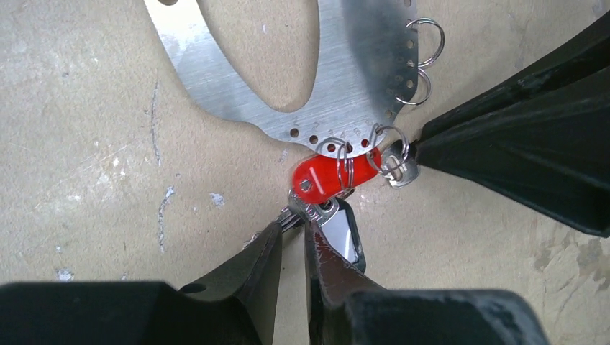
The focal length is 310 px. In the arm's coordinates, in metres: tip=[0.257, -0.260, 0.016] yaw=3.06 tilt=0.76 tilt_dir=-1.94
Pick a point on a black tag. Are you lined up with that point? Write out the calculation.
Black tag: pixel (347, 233)
Going straight down, the gripper lands at: (291, 225)
Gap right in the image ≈ 0.030 m
Gap up in the image ≈ -0.007 m
Image right, in the arm's axes = (cos(yaw), sin(yaw)) = (cos(3.06), sin(3.06)) = (-0.997, 0.082)
Image up, in the arm's axes = (-sin(yaw), cos(yaw)) = (-0.082, -0.997)
Move = gap right × image right + gap up × image up = 0.030 × (-0.997, 0.082) + (-0.007) × (-0.082, -0.997) = (-0.029, 0.009) m
Target = tip + move = (0.257, -0.260) + (-0.029, 0.009) = (0.228, -0.251) m
Distance to move = √((-0.029)² + 0.009²) = 0.030 m
Lined up (within 0.02 m)? 0.030 ≥ 0.02, so no
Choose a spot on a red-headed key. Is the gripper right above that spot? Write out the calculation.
Red-headed key: pixel (324, 177)
Going straight down, the gripper lands at: (291, 225)
Gap right in the image ≈ 0.016 m
Gap up in the image ≈ 0.023 m
Image right, in the arm's axes = (cos(yaw), sin(yaw)) = (cos(3.06), sin(3.06)) = (-0.997, 0.082)
Image up, in the arm's axes = (-sin(yaw), cos(yaw)) = (-0.082, -0.997)
Move = gap right × image right + gap up × image up = 0.016 × (-0.997, 0.082) + 0.023 × (-0.082, -0.997) = (-0.018, -0.022) m
Target = tip + move = (0.257, -0.260) + (-0.018, -0.022) = (0.239, -0.282) m
Distance to move = √((-0.018)² + (-0.022)²) = 0.028 m
Lined up (within 0.02 m)? 0.028 ≥ 0.02, so no
